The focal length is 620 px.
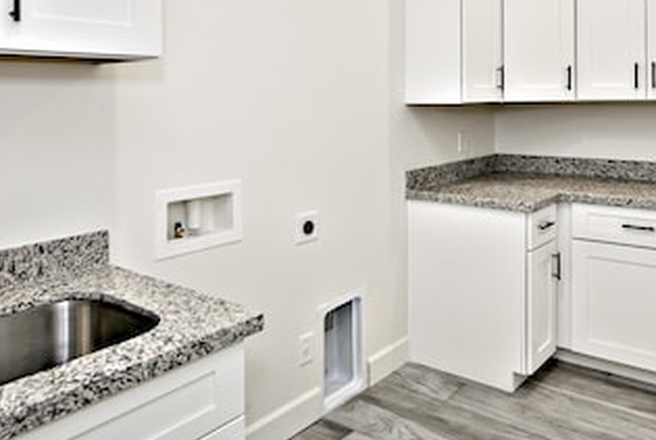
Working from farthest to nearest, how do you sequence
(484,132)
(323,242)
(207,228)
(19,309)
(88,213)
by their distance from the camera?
(484,132) > (323,242) > (207,228) > (88,213) > (19,309)

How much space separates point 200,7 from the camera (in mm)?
2082

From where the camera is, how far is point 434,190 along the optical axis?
3170 millimetres

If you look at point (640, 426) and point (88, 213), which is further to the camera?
point (640, 426)

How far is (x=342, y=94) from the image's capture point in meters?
2.71

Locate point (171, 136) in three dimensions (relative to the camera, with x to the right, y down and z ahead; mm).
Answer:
(-507, -283, 2067)

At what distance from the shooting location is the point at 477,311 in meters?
2.99

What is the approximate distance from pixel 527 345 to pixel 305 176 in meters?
1.28

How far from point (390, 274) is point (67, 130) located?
1.76 meters

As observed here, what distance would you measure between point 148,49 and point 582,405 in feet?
7.73

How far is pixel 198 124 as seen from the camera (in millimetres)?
2141

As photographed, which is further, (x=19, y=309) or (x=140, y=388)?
(x=19, y=309)

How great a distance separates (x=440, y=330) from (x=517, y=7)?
66.7 inches

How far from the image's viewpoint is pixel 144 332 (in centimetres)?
153

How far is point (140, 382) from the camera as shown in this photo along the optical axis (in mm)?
1310

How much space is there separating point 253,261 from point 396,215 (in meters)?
0.96

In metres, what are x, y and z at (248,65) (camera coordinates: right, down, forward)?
(-0.29, -0.58, 2.27)

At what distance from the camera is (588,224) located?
9.75ft

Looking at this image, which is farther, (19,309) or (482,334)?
(482,334)

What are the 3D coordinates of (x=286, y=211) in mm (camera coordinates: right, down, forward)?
(-159, -45, 2517)

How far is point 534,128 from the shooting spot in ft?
12.2

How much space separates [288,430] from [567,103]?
92.0 inches

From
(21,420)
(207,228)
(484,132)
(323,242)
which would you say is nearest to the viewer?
(21,420)
